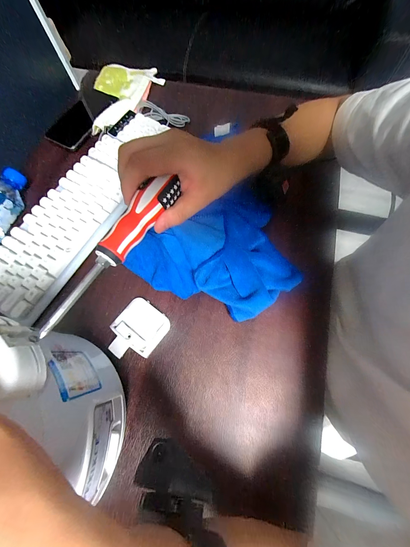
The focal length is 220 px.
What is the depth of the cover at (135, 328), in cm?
31.5
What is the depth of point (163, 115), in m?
0.45
